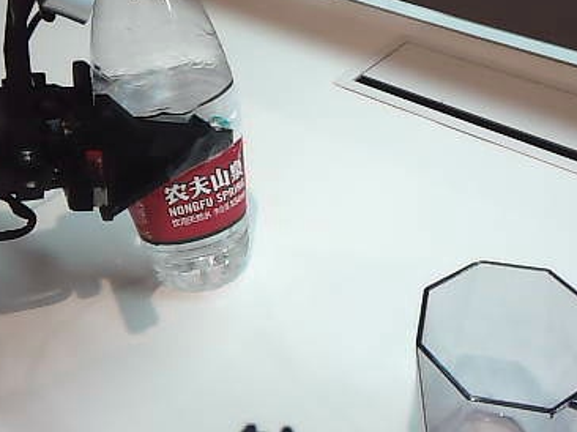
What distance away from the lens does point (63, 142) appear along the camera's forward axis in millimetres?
361

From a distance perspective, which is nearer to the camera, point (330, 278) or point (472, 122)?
point (330, 278)

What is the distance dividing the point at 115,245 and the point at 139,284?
0.145ft

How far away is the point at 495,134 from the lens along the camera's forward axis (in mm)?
578

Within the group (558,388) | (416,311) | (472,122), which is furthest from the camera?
(472,122)

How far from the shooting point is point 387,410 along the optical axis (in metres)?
0.391

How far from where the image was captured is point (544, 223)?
0.493 meters

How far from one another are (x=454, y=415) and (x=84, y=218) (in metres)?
0.329

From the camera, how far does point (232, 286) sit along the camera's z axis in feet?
1.537

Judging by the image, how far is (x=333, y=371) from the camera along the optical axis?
16.23 inches

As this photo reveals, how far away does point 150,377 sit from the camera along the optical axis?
1.373ft

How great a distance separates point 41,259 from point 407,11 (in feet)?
1.496

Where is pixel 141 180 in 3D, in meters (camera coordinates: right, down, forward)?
(-0.077, -0.019, 0.380)

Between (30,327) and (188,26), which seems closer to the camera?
(188,26)

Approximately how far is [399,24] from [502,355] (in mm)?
471

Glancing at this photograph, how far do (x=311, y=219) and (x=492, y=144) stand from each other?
170 millimetres

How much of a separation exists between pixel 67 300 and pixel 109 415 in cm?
9.6

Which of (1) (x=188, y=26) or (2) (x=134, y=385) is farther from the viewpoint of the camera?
(2) (x=134, y=385)

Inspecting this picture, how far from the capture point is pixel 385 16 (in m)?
0.754

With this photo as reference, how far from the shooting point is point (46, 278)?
48.4cm

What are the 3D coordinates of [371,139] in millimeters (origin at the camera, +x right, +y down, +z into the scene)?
(68, -63, 582)

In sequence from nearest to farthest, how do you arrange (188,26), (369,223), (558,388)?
(558,388), (188,26), (369,223)

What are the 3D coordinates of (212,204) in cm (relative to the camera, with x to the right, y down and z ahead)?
(-4.5, -0.7, 42.3)
